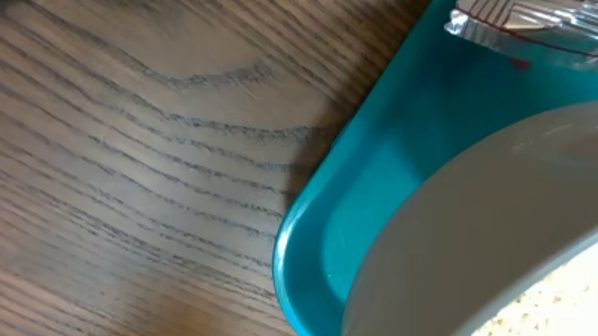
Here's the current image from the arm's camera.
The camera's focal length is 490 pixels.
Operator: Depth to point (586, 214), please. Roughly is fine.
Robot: 5 cm
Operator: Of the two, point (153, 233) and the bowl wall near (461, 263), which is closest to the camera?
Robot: The bowl wall near (461, 263)
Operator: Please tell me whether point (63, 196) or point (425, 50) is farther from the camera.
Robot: Point (63, 196)
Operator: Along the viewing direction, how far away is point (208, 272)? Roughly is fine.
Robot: 18 cm
